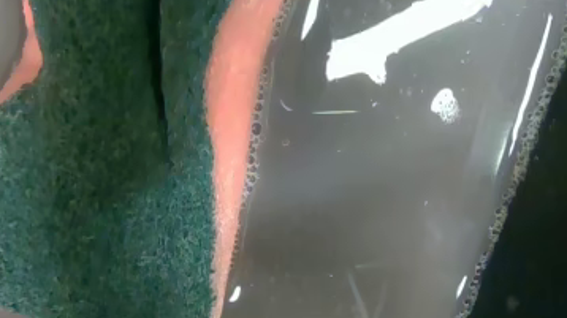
Query: How far apart, point to point, are the spot at pixel <182, 288> and the spot at pixel <187, 29> (cm)? Leave out the unit.
Result: 4.3
Query: the depth at the spot at pixel <176, 290> (cm)? Leave out the unit.
Result: 9.0
Query: How far back from the lens is the spot at pixel <38, 299> (cm)? Leave out the unit.
Result: 8.8
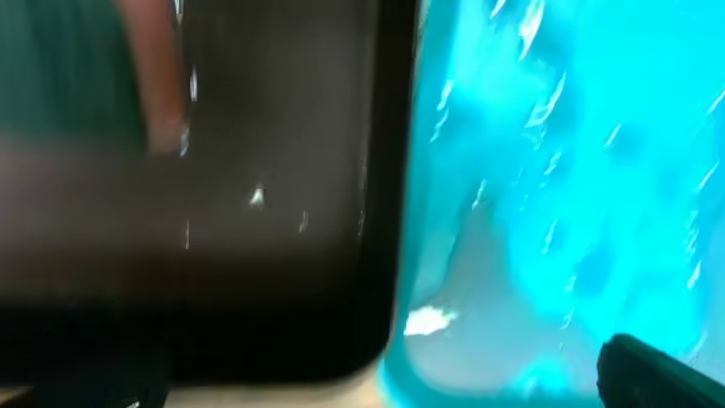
Query: How far apart, point to point, are the spot at pixel <140, 167> and the spot at pixel <397, 74> (cm)? Leave out the unit.
Result: 8.9
Query: the depth at the spot at pixel <624, 293> (cm)? Leave out the unit.
Result: 17.6
Query: How far back from the lens is the spot at pixel <397, 74> (cm)? Leave out the unit.
Result: 13.8
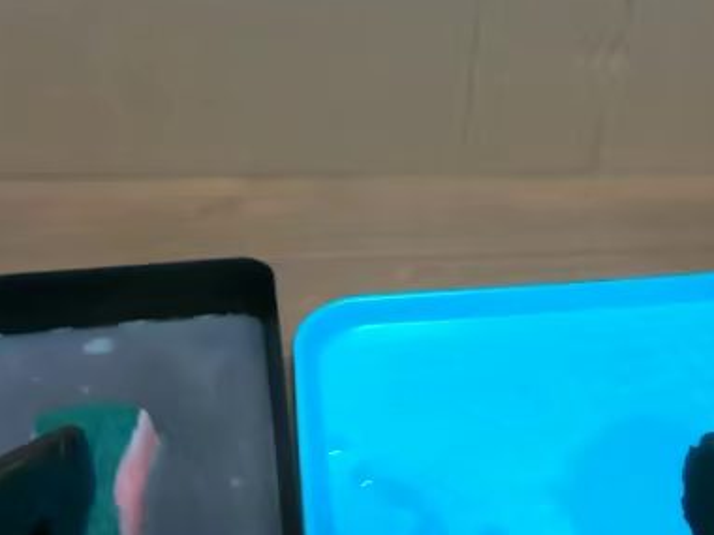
Query: How far apart, point to point, are the spot at pixel <277, 130> and the spot at pixel <40, 8> (cm)? Leave out the unit.
Result: 22.3
Query: the depth at the spot at pixel <230, 102> (cm)? Leave out the unit.
Result: 57.7
Query: How far back from the lens is the spot at pixel <277, 130> (cm)? Leave out the unit.
Result: 59.3
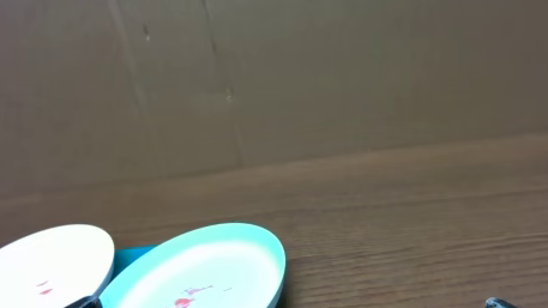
Query: How far apart, point to point, are the spot at pixel <397, 128> and the spot at pixel <133, 215> (cm)? Leave out the unit.
Result: 41.0
Query: the depth at the spot at pixel <133, 215> (cm)? Leave out the unit.
Result: 56.7
Query: How far back from the lens is the spot at pixel <188, 146> (cm)? Leave out the unit.
Result: 65.4
